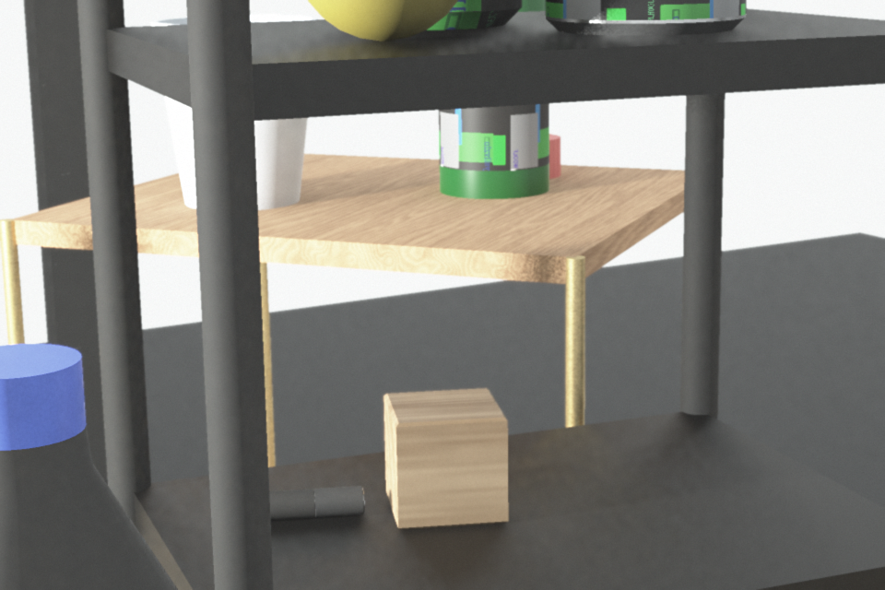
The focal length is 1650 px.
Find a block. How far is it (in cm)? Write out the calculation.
Pixel: (446, 458)
Edge pixels: (443, 391), (450, 525)
Size in pixels = sqrt((450 - 443)^2 + (525 - 391)^2) = 134 px
True size ≈ 5.2 cm
Distance = focal length * true size / size in pixels = 1650 * 5.2 / 134 = 64.0 cm
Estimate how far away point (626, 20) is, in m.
0.517
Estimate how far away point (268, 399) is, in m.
1.096
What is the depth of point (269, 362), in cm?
109.2
